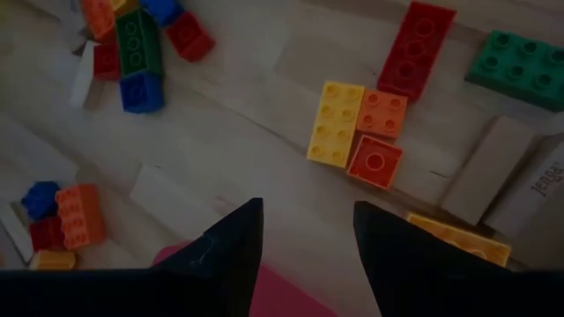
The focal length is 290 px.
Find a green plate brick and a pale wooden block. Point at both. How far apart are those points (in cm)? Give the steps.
Green plate brick: at (517, 66), depth ≈ 18.8 cm
Pale wooden block: at (506, 142), depth ≈ 19.4 cm
Gap across the image ≈ 5.0 cm
Depth gap = 19.4 − 18.8 = 0.6 cm
Total distance = √(gap across the image² + depth gap²) = √(5.0² + 0.6²) = 5.0 cm
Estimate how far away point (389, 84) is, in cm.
21.3
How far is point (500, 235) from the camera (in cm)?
20.1
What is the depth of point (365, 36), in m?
0.238
